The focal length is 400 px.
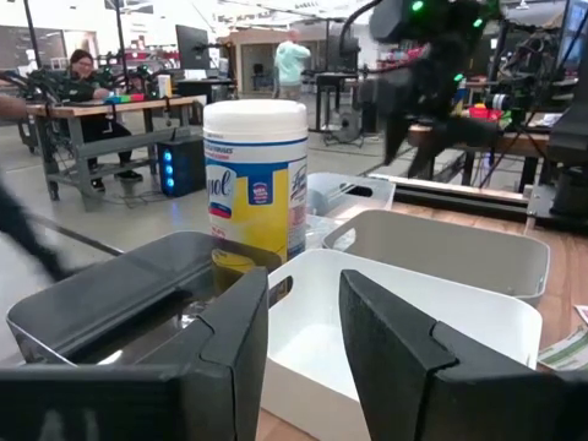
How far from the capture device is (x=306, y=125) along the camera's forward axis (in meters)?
0.404

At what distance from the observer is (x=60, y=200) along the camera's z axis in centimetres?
335.8

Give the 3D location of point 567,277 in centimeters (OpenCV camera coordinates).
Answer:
(33.4, 7.0, 49.9)

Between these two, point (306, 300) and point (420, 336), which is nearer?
point (420, 336)

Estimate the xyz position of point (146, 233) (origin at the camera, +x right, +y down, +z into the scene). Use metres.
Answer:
(-1.025, 0.089, 2.698)

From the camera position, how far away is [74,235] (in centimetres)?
266.3

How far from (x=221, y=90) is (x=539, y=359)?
435.3cm

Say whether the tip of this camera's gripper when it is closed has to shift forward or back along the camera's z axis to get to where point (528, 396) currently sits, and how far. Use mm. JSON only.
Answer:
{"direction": "back", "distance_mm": 68}

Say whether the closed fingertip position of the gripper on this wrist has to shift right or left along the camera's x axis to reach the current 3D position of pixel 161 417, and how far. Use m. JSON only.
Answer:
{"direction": "left", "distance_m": 0.016}

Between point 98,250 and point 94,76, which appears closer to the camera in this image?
point 98,250

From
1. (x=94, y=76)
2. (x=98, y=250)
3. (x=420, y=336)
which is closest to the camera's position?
(x=420, y=336)

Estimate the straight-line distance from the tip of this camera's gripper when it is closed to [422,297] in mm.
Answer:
259

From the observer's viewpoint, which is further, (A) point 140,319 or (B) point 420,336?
(A) point 140,319

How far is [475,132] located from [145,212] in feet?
9.802

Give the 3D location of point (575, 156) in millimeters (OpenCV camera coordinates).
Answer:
(417, -95, 608)

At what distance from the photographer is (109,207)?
3.202 m

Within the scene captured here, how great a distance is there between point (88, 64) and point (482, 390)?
3871 mm

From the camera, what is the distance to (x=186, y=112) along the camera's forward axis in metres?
3.577

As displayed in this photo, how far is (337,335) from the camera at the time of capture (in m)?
0.391

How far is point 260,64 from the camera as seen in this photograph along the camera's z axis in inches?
194.01

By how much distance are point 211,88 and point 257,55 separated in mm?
1263

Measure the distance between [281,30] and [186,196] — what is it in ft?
8.626

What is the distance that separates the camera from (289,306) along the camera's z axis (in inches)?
14.56

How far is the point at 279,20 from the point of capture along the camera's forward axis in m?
4.801

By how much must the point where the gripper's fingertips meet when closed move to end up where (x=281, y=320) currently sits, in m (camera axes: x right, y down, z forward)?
(-0.017, 0.071, 0.252)

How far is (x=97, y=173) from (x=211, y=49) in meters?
1.597

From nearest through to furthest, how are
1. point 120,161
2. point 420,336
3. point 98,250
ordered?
point 420,336, point 98,250, point 120,161
